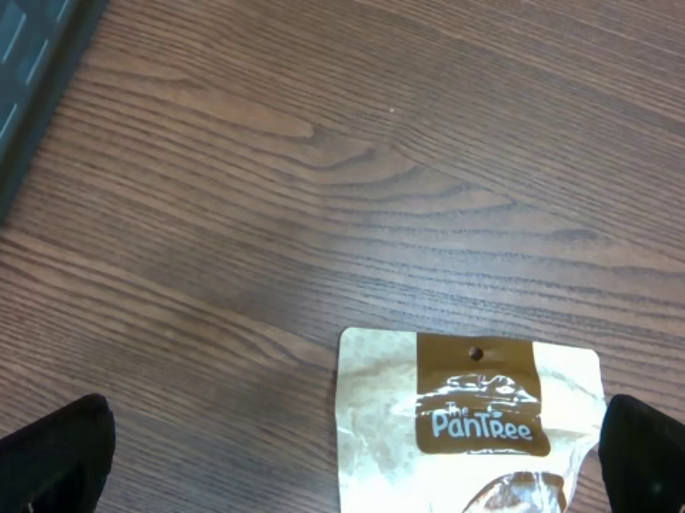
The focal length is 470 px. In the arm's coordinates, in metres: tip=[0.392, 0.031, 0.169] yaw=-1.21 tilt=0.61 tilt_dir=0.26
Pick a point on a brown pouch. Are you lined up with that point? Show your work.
Brown pouch: pixel (470, 413)
Spot straight below the gripper: (325, 359)
Gap right in the picture ~ 0.076 m
Gap up in the picture ~ -0.027 m
Picture right, in the arm's axes = (cos(yaw), sin(yaw)) = (cos(-1.21), sin(-1.21)) = (0.353, -0.936)
Picture up, in the arm's axes = (-sin(yaw), cos(yaw)) = (0.936, 0.353)
Move = gap right * picture right + gap up * picture up = 0.076 * (0.353, -0.936) + (-0.027) * (0.936, 0.353) = (0.002, -0.081) m
Target = tip + move = (0.392, 0.031) + (0.002, -0.081) = (0.394, -0.050) m
Length of the move = sqrt(0.002**2 + (-0.081)**2) = 0.081 m
Lined up (within 0.02 m)? 0.081 >= 0.02, so no
